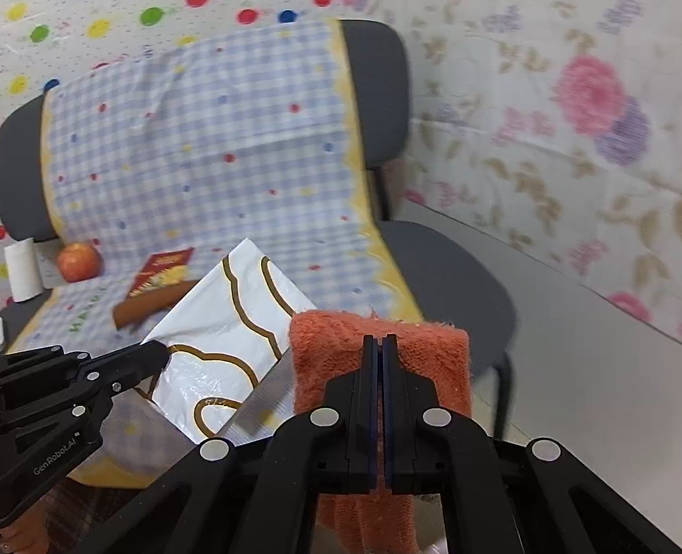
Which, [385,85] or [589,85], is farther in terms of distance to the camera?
[385,85]

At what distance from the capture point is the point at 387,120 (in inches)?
21.21

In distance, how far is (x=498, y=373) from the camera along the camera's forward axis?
12.93 inches

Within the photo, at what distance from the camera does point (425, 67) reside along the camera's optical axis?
58.3cm

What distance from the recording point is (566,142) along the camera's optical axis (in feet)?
1.291

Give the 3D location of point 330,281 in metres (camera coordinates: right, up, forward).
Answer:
(-0.013, -0.005, 0.431)

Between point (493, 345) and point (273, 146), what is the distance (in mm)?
436

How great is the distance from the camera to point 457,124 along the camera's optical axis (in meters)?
0.571

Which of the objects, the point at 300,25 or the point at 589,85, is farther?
the point at 300,25

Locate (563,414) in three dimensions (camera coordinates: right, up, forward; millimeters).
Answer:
(424, -278, 548)

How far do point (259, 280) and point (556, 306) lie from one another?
19.79 inches

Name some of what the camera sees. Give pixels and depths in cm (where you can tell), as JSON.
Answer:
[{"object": "orange knitted glove", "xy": [414, 356], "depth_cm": 13.0}, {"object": "grey chair", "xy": [448, 282], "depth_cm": 39.0}, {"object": "white roll", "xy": [24, 271]}, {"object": "apple", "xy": [80, 262], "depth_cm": 49.6}]

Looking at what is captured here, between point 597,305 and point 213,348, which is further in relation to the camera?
point 597,305

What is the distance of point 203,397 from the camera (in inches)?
7.08

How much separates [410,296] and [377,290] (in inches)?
1.55

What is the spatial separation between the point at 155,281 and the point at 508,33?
63.5 cm

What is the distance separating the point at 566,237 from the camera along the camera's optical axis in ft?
1.479

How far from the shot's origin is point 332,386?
0.096m
